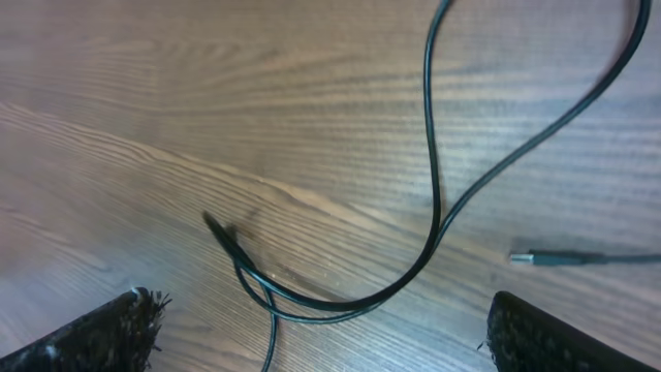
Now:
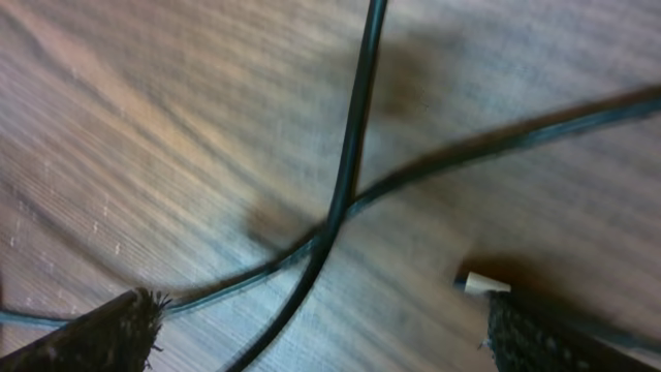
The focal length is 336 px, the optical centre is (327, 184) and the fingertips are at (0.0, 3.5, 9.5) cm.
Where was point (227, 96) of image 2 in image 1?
[378, 194]
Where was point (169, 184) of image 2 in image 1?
[359, 242]
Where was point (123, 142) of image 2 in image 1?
[334, 228]
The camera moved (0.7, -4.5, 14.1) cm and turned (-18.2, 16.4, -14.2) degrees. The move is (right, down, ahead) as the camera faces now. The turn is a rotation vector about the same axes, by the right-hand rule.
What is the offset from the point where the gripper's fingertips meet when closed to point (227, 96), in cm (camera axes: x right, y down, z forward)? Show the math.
Same point in image 1: (378, 194)
Lens distortion: small
With the camera's turn undone = (378, 194) rotated by (18.2, -16.4, 14.2) degrees = (291, 86)
Disparity in x = 291 - 227 = 64 px
Pixels from centre = 291 - 327 = -36 px
Depth = (focal length * move right - pixels from centre * move ahead) / disparity = (336 * 0.7 - (-36) * 14.1) / 64 = (235.2 - (-507.6)) / 64 = 742.8 / 64 = 11.6 cm
Right of the camera = (x - centre x) * depth / focal length = (227 - 327) * 11.6 / 336 = -3.5 cm
Down from the camera = (y - centre y) * depth / focal length = (96 - 184) * 11.6 / 336 = -3.0 cm
Offset = (right, down, depth) - fingertips = (-3.5, -3.0, 11.6) - (0.0, 3.5, 9.5) = (-3.5, -6.5, 2.1) cm
Between the fingers? no
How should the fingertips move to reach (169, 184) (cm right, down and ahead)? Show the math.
Same point in image 1: (359, 242)
Lens distortion: small
With the camera's turn undone = (359, 242) rotated by (18.2, -16.4, 14.2) degrees = (260, 129)
Disparity in x = 260 - 169 = 91 px
Pixels from centre = 260 - 327 = -67 px
Depth = (focal length * move right - pixels from centre * move ahead) / disparity = (336 * 0.7 - (-67) * 14.1) / 91 = (235.2 - (-944.7)) / 91 = 1179.9 / 91 = 13.0 cm
Right of the camera = (x - centre x) * depth / focal length = (169 - 327) * 13.0 / 336 = -6.1 cm
Down from the camera = (y - centre y) * depth / focal length = (184 - 184) * 13.0 / 336 = 0.0 cm
Offset = (right, down, depth) - fingertips = (-6.1, 0.0, 13.0) - (0.0, 3.5, 9.5) = (-6.1, -3.5, 3.5) cm
Between the fingers? no
